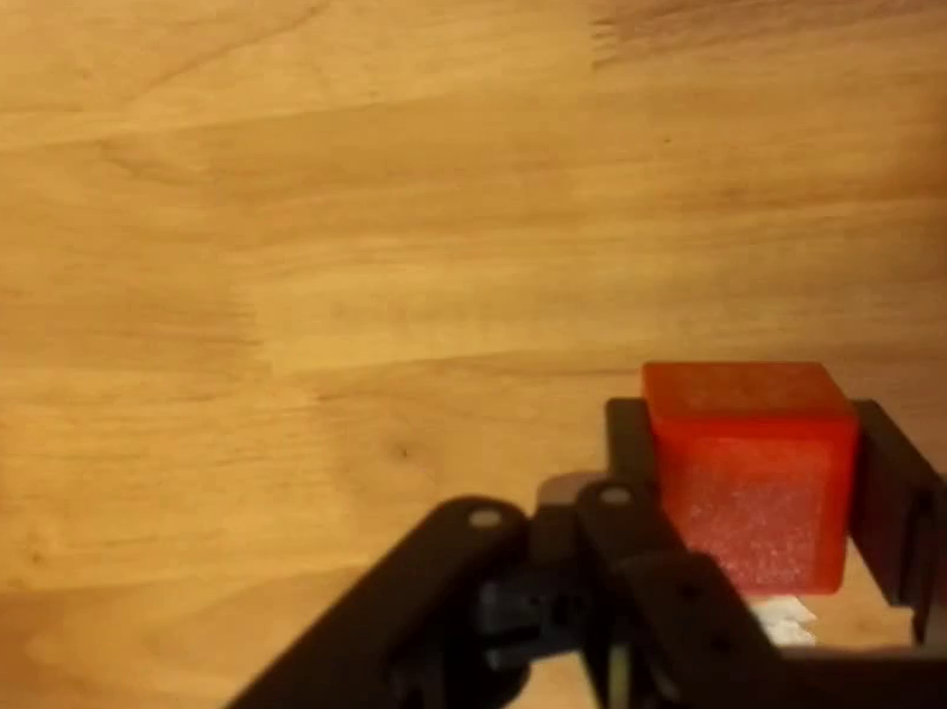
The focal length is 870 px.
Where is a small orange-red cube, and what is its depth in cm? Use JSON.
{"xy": [753, 422], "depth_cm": 15.0}
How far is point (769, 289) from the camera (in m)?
0.253
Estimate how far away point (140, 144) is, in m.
0.243
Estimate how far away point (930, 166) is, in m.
0.235
